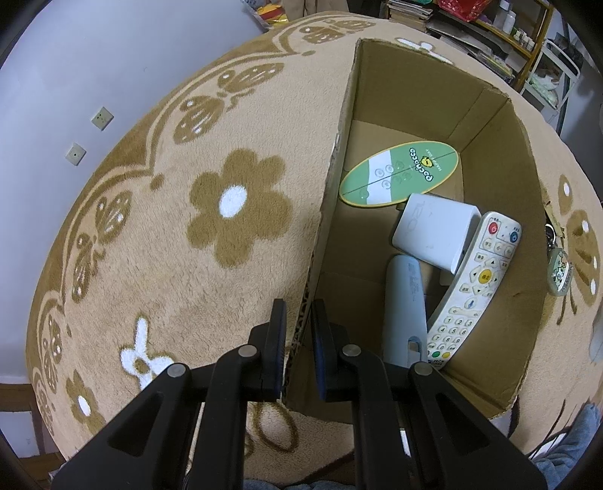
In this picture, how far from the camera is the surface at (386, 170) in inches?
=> 7.8 inches.
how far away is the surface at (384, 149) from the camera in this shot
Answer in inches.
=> 7.9 inches.
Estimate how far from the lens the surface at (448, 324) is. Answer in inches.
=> 5.6 inches.
